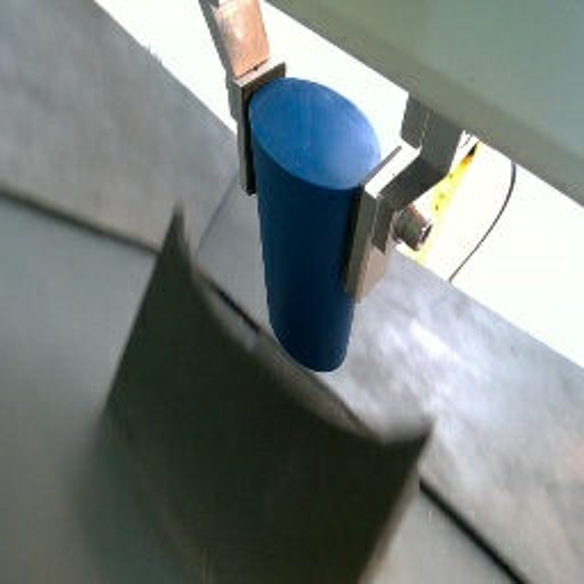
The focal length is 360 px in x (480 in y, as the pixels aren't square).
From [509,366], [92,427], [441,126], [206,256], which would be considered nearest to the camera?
[441,126]

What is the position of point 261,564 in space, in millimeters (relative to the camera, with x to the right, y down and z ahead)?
(-8, 67, 116)

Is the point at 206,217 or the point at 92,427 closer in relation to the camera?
the point at 92,427

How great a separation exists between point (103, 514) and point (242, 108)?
114mm

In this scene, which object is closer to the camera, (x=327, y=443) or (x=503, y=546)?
(x=327, y=443)

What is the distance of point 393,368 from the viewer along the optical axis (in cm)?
36.0

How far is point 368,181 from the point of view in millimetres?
104

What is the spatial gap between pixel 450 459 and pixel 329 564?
0.24m

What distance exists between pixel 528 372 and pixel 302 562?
1.125 feet

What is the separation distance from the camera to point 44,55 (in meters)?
0.33

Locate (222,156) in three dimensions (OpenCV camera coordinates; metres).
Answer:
(-0.096, -0.160, 0.549)

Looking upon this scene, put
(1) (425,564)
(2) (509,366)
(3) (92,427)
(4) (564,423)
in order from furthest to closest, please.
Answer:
1. (2) (509,366)
2. (4) (564,423)
3. (1) (425,564)
4. (3) (92,427)

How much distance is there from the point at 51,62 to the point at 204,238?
0.21m

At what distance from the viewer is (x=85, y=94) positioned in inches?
14.05

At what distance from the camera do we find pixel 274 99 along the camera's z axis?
0.12 meters

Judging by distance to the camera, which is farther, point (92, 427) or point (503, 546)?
point (503, 546)

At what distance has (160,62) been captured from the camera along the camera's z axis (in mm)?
465

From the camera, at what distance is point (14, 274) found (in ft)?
0.67

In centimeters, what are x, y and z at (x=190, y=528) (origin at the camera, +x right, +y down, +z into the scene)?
(-3.5, 6.4, 13.0)

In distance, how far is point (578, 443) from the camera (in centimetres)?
31.4

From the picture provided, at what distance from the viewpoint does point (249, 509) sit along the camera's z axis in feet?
0.40

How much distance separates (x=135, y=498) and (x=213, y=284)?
12.43 inches

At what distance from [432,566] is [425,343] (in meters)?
0.20
